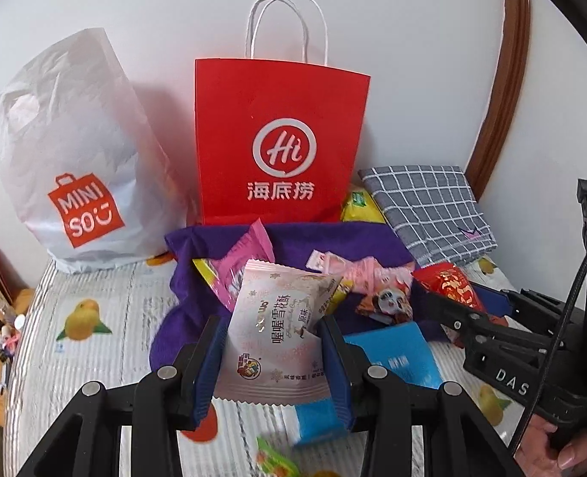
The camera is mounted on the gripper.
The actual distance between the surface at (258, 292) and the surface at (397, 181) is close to 46.0cm.
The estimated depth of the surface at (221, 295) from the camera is 30.1cm.
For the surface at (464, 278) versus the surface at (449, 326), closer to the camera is the surface at (449, 326).
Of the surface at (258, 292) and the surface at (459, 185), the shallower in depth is the surface at (258, 292).
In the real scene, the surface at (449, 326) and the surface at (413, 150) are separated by 49.2cm, point to point.
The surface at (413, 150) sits 52.5cm from the camera.
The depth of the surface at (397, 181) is 49.4cm.
